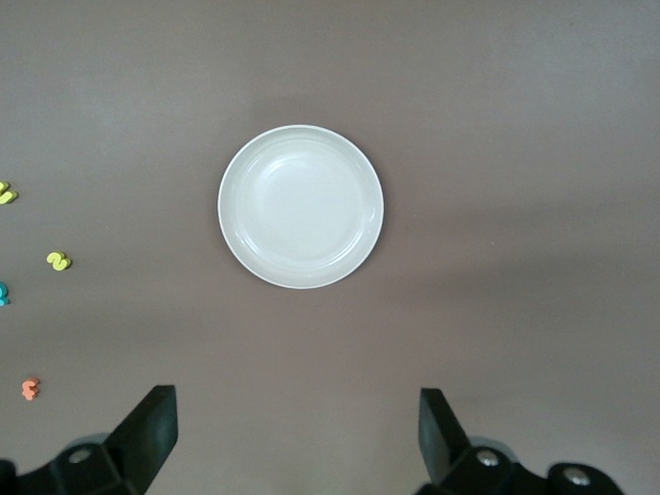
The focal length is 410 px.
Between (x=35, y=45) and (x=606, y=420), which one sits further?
(x=606, y=420)

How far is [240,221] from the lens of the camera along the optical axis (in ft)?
1.684

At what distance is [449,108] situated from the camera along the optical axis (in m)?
0.489

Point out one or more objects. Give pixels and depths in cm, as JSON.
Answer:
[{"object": "beige plate", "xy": [301, 207], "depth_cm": 51.4}]

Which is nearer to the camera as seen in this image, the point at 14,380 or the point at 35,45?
the point at 35,45

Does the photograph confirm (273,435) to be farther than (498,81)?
Yes

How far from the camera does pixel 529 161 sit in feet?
1.653

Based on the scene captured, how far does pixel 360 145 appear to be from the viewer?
0.500 metres

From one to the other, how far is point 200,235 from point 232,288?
0.081 m

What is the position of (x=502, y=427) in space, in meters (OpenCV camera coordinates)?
(0.250, 0.260, 0.594)

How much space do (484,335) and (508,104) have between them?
0.299m

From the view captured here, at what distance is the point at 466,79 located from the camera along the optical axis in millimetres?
481

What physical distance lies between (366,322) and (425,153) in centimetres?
23.2

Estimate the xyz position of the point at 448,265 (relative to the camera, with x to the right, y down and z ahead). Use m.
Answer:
(0.153, 0.023, 0.535)

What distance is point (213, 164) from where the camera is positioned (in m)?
0.506

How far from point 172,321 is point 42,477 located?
0.477 m

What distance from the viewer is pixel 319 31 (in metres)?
0.469

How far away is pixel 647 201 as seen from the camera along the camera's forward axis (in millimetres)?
515
